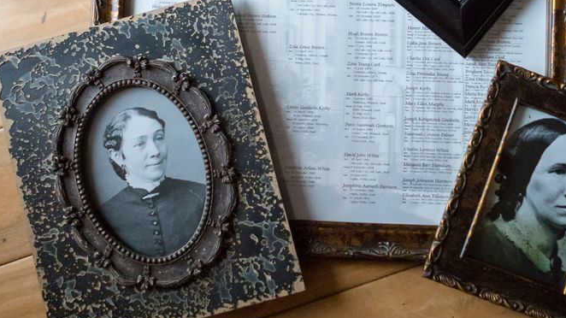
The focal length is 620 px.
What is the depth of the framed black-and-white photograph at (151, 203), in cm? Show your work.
Edges: (144, 56), (144, 288)
Real size ≈ 25.2 cm
Apparent size = 288 - 56 = 232 px
Distance from the camera = focal length × real size / apparent size = 620 × 25.2 / 232 = 67.3 cm
